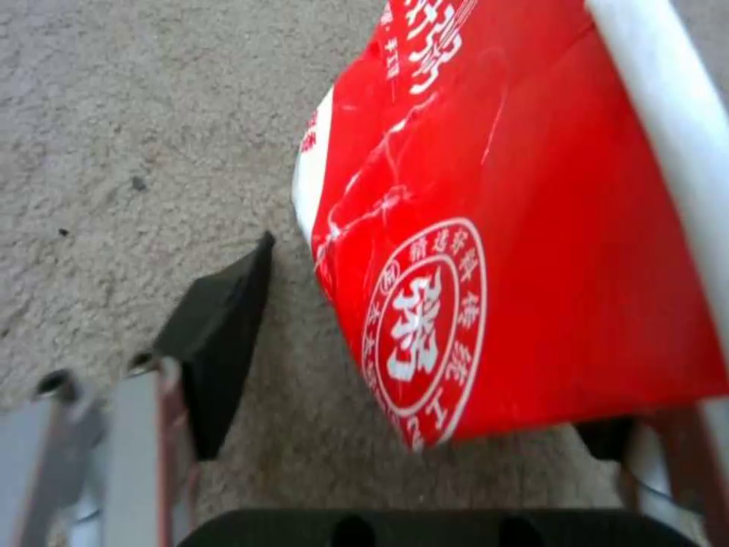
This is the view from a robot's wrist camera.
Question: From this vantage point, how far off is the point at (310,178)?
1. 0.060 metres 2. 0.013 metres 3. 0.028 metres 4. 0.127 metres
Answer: 4

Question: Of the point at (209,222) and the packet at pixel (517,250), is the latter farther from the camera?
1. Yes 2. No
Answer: 2

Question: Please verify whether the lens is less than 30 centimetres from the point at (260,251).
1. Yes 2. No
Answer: 1

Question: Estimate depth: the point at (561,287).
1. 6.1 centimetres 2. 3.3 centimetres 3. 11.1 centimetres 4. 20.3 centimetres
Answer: 1

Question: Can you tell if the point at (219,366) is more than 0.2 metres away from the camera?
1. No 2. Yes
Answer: 1

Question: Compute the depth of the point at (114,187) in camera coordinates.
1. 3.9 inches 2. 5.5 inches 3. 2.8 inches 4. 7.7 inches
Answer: 2

